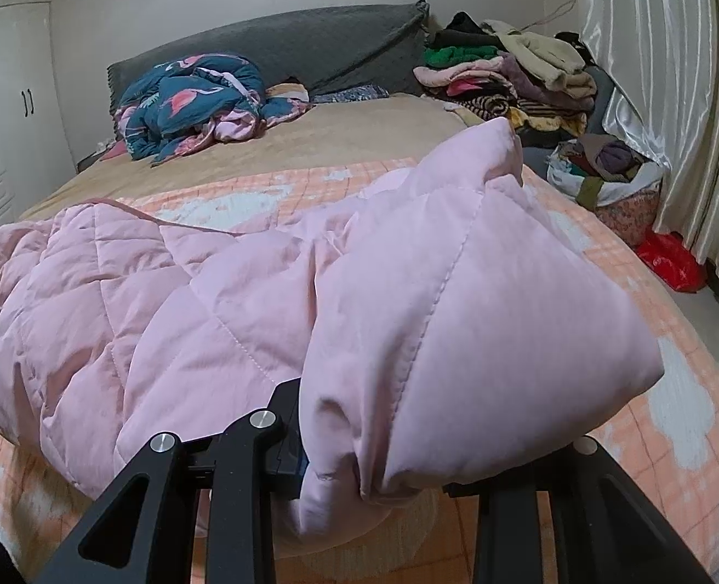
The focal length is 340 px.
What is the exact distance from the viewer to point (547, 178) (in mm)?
1341

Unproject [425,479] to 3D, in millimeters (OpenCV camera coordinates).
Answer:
(13, 38, 60)

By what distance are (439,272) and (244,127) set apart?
1188 millimetres

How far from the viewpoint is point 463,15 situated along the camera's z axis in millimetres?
1344

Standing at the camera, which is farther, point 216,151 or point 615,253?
point 216,151

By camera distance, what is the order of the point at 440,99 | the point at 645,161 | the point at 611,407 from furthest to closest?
1. the point at 440,99
2. the point at 645,161
3. the point at 611,407

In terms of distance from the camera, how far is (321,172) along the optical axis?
2.218ft

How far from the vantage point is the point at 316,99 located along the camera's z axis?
162.2 centimetres

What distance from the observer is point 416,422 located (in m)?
0.06

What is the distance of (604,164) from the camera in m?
1.04

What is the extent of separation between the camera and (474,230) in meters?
0.07

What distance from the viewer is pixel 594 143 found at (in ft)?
3.65

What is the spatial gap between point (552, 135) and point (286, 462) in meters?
1.76

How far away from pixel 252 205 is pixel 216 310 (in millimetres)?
473

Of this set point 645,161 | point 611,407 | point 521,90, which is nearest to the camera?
point 611,407

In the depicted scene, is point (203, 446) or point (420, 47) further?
point (420, 47)

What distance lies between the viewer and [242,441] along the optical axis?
7.0 centimetres

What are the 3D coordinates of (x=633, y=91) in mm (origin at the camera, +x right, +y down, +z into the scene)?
(1339, -962, 998)

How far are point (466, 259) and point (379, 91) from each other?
192.2cm

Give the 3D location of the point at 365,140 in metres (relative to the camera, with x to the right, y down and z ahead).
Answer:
(0.013, -0.420, 0.869)

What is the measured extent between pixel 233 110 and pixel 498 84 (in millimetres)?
1205

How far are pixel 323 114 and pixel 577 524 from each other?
148.4cm
